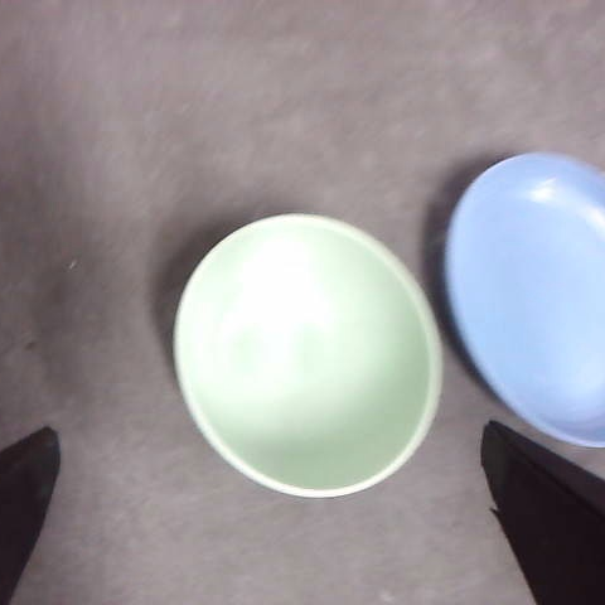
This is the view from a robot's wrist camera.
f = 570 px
Prompt: teleop check: sideways distance from claw to the blue plate at (x=556, y=261)?
Response: right: 0.199 meters

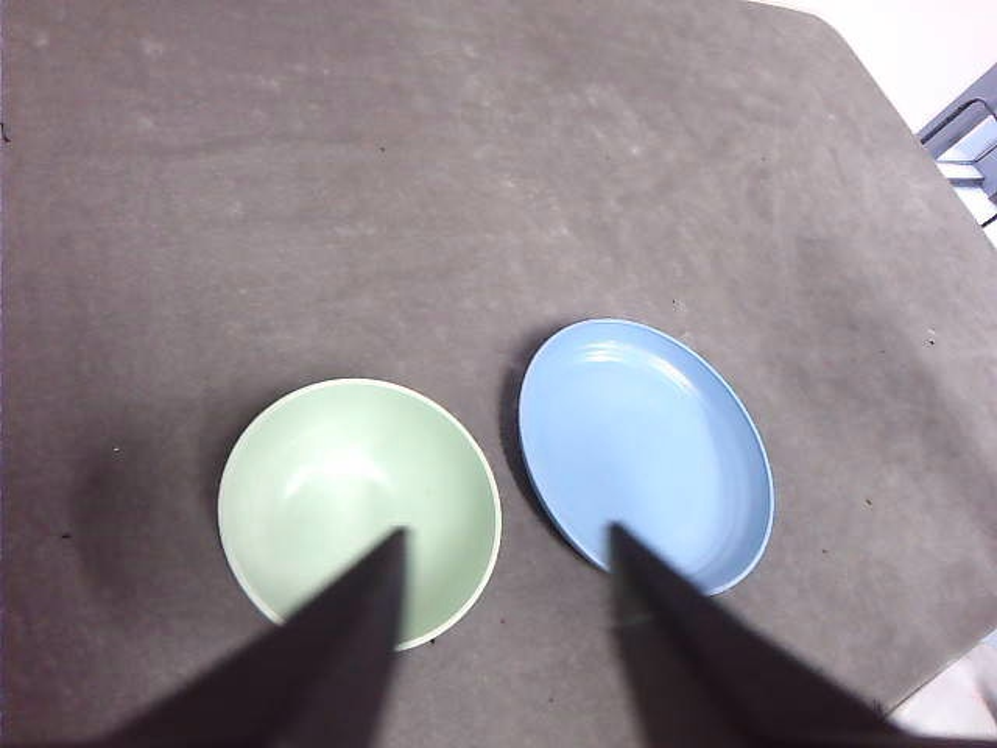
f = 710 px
Prompt: teleop check: sideways distance from claw to the blue plate at (x=639, y=437)?
Response: right: 0.090 meters

